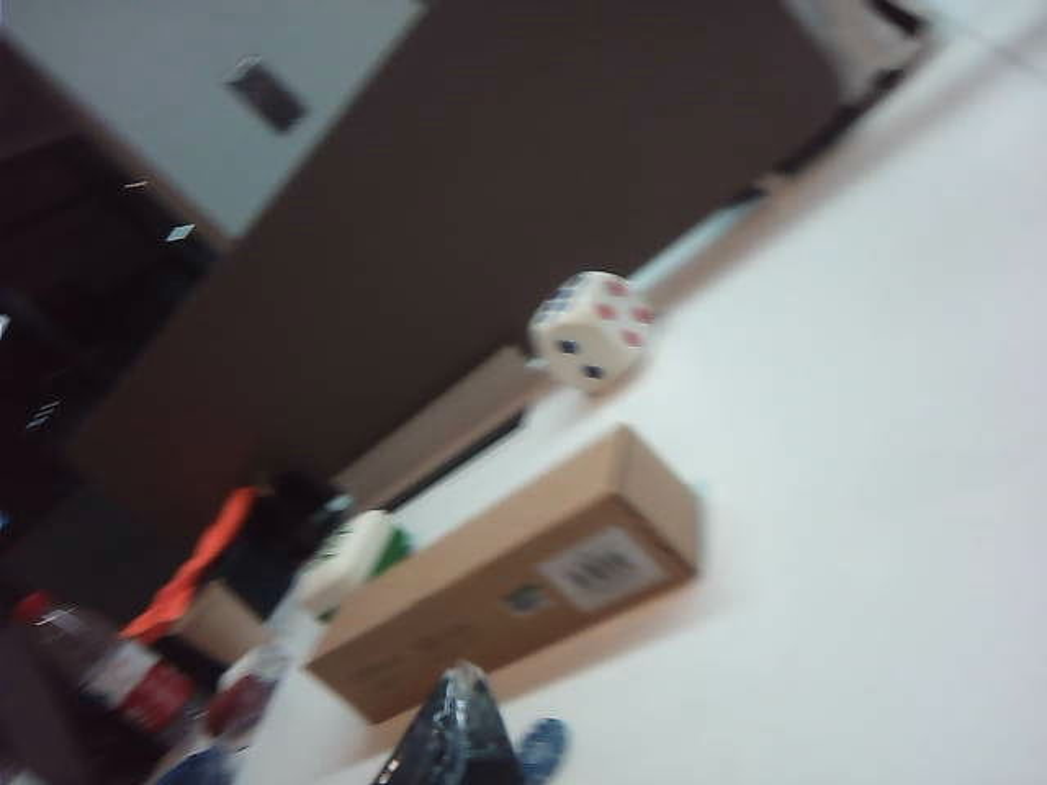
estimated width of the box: 3.6 in
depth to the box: 16.9 in
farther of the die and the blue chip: The die
